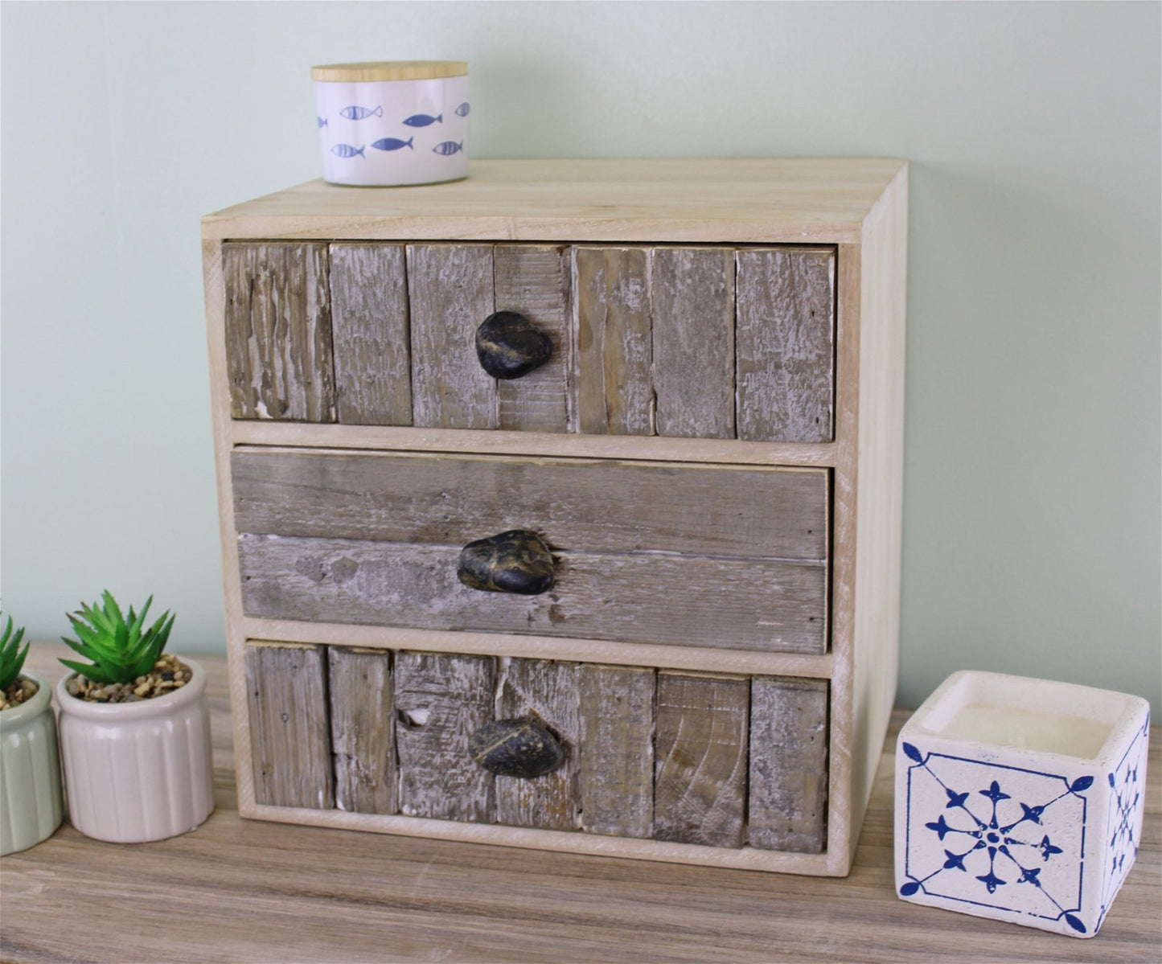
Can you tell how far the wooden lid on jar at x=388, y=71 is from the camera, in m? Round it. 1.05 metres or so.
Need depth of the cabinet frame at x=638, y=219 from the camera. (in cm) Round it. Roughly 94 centimetres.
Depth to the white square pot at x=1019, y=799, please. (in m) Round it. It's 0.94 metres away.
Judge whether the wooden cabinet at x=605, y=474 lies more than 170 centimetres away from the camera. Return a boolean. False
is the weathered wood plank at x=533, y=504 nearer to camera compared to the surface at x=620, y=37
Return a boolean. True
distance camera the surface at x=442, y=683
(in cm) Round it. 101 centimetres or so.
